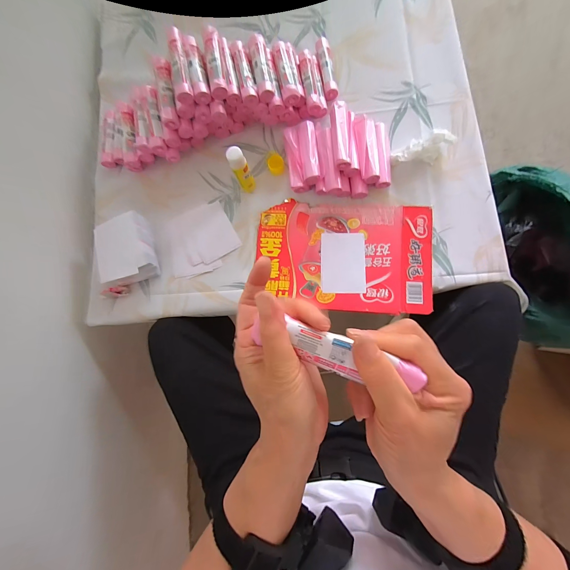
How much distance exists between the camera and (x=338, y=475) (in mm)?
327

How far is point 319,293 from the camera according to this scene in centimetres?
50.4

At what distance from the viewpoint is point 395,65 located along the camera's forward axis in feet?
1.787

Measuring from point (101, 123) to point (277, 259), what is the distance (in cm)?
46.7

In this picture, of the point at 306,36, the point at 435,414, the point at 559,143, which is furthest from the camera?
the point at 559,143

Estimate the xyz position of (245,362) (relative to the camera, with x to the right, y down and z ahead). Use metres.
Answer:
(-0.030, 0.059, 0.208)

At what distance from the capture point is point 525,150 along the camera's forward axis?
0.910 meters

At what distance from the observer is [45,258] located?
0.451m

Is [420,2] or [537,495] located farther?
[537,495]

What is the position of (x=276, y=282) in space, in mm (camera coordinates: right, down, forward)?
(-16, -4, 513)

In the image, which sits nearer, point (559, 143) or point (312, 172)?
point (312, 172)

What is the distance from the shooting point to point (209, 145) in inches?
21.99

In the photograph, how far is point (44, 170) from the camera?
0.461 m

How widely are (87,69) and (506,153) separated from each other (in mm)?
1213

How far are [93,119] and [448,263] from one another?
78.4 cm

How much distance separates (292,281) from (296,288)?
1.7 centimetres

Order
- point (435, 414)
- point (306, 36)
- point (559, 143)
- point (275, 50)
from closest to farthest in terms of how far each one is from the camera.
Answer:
point (435, 414) < point (275, 50) < point (306, 36) < point (559, 143)

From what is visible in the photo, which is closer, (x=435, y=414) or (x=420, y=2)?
(x=435, y=414)

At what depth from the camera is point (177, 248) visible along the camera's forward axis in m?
0.541

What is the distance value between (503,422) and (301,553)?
0.978 m

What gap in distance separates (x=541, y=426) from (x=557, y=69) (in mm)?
1189

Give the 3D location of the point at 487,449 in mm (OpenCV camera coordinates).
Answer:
(296, 240, 399)

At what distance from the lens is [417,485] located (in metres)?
0.177
